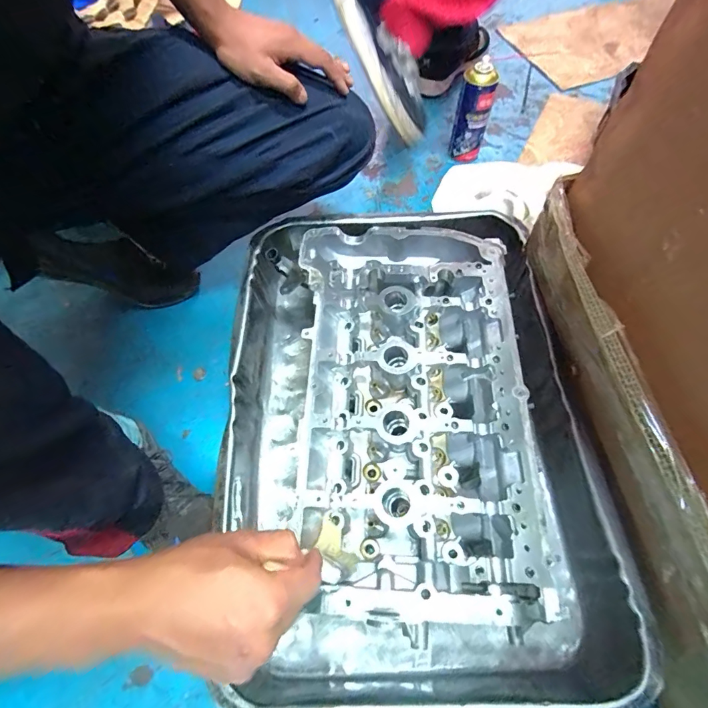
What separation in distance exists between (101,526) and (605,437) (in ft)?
1.63

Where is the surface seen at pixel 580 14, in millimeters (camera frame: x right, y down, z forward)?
(666, -1001, 1170)

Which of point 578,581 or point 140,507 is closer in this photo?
point 140,507

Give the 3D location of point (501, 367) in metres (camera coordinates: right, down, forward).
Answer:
(0.177, 0.015, 0.477)

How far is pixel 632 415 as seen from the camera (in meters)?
0.36

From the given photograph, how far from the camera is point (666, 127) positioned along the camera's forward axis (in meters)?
0.34

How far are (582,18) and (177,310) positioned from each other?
1424 millimetres

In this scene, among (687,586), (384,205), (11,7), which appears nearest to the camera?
(687,586)

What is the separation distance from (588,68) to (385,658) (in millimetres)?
1302

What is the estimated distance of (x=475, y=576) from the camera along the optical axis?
376 mm

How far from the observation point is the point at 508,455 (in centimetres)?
43.4

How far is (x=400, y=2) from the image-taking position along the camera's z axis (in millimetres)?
630

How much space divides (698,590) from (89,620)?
43.5 centimetres

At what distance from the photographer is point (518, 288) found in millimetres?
604

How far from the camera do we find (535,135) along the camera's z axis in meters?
0.91

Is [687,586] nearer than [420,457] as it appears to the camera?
Yes

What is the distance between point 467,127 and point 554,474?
2.180ft

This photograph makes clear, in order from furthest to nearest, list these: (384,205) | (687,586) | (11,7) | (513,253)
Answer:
(384,205)
(513,253)
(11,7)
(687,586)

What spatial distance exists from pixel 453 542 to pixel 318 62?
589 millimetres

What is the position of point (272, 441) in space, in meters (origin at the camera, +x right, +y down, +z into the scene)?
(-0.117, 0.124, 0.568)

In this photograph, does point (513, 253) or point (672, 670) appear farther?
point (513, 253)

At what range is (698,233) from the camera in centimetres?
32.7

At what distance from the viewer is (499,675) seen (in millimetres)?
440
